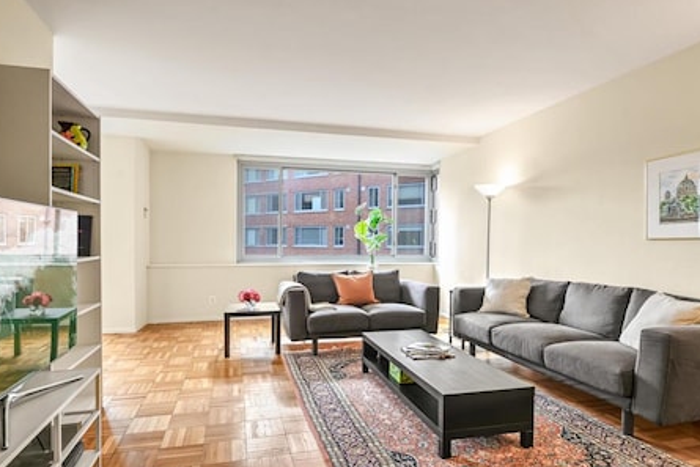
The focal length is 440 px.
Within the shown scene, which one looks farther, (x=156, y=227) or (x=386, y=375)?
(x=156, y=227)

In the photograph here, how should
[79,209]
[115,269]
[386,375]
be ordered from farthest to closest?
[115,269]
[386,375]
[79,209]

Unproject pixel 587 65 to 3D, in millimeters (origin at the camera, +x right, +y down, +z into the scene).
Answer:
(1758, -1242, 3259)

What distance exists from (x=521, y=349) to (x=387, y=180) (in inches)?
161

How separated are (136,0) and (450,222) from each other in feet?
15.2

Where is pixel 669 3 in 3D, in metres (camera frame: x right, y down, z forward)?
(1.74, -1.25, 2.40)

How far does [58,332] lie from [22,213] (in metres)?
0.54

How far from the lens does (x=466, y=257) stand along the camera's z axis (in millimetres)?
5692

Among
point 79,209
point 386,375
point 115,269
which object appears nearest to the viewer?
point 79,209

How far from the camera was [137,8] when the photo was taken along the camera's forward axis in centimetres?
252

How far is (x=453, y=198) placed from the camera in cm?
608

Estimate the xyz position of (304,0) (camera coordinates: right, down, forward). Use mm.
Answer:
(-248, -1273, 2435)

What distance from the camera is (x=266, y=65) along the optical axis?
3293 mm

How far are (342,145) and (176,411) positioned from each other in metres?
3.64

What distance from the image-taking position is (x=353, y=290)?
182 inches

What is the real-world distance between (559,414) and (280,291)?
282 cm

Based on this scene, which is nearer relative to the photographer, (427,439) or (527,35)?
(427,439)

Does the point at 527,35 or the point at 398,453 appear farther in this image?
the point at 527,35

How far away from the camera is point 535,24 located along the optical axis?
2642mm

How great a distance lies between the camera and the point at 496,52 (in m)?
3.05

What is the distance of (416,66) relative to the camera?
3312 mm

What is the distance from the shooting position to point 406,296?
4.83 m

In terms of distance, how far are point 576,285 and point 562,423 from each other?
1420mm
